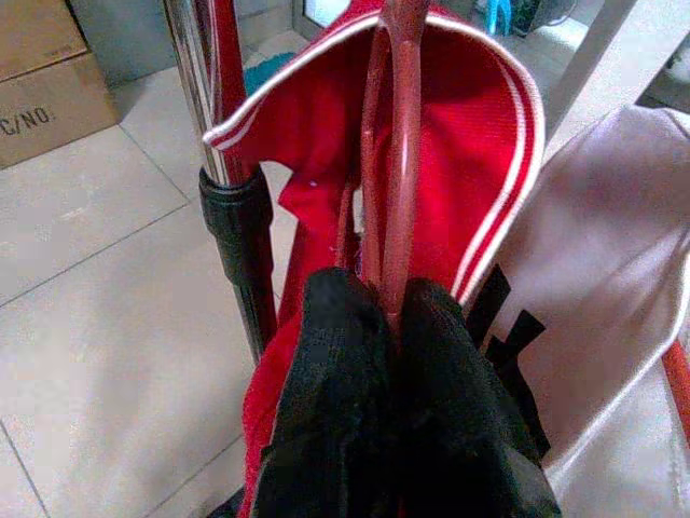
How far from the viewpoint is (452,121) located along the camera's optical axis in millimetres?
112

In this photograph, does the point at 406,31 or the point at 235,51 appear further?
the point at 235,51

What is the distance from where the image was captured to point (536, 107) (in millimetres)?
97

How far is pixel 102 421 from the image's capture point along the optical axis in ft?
2.620

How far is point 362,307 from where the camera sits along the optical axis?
7.4 cm

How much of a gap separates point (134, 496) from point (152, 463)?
5.6 cm

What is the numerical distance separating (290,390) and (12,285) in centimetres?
111.6

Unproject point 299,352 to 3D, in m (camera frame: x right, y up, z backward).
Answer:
(-0.007, -0.015, -0.068)

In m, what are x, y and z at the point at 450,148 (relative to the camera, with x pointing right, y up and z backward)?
(0.029, 0.029, -0.118)

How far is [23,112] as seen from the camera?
1.034 m

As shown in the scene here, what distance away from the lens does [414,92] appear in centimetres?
8.1

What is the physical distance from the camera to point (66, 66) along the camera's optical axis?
1028 mm

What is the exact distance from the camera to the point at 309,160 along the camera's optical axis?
175mm

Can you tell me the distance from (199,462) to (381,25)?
0.843 meters

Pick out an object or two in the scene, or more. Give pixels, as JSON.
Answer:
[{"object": "red hanger", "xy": [397, 130]}]

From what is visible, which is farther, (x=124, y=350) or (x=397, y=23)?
(x=124, y=350)

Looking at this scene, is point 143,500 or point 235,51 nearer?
point 235,51

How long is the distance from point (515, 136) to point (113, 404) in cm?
91.4
